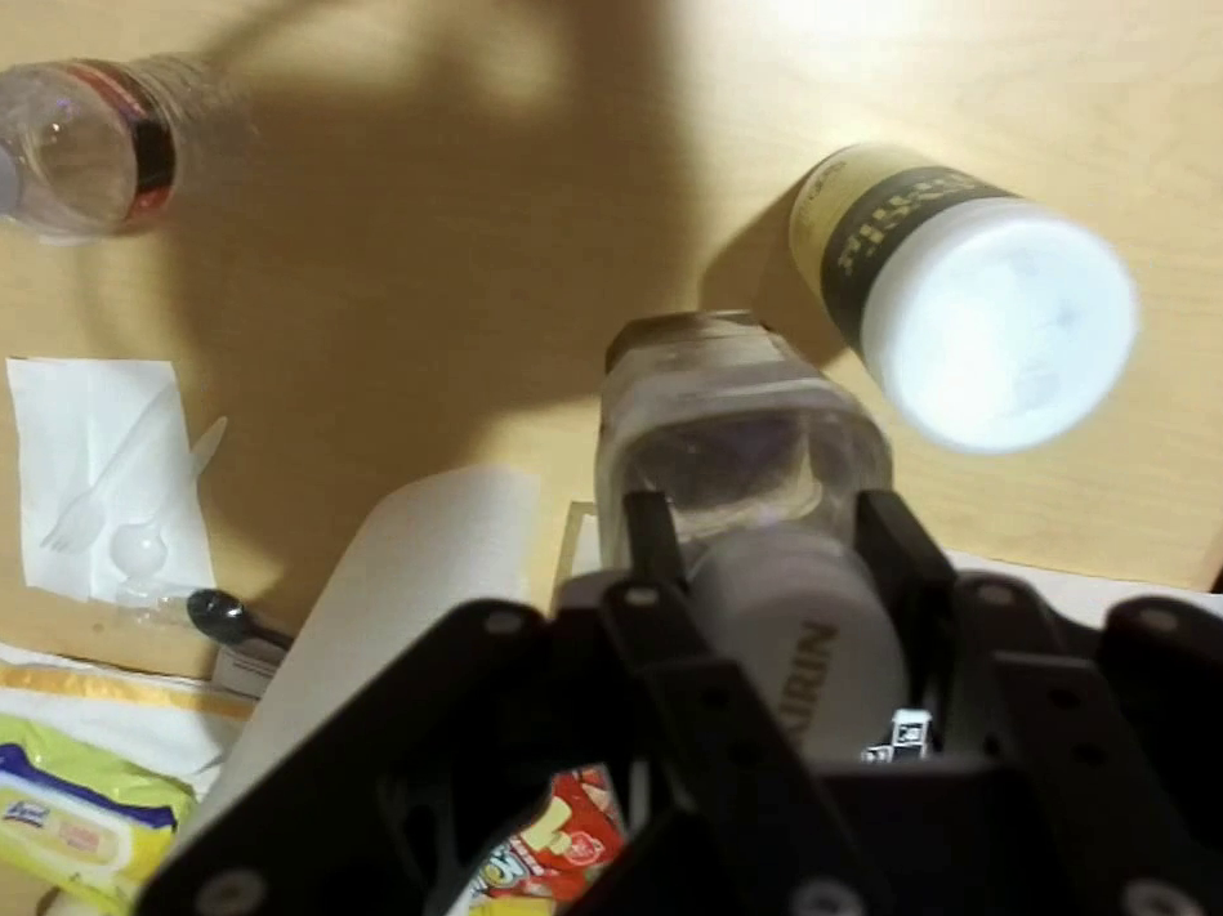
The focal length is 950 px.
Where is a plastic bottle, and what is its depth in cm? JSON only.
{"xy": [85, 139], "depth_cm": 34.6}
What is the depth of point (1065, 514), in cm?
57.9
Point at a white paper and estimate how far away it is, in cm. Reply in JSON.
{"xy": [80, 397], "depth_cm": 55.6}
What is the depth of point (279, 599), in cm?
61.6
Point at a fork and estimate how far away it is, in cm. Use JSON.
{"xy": [80, 523], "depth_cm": 59.0}
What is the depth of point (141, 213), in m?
0.389
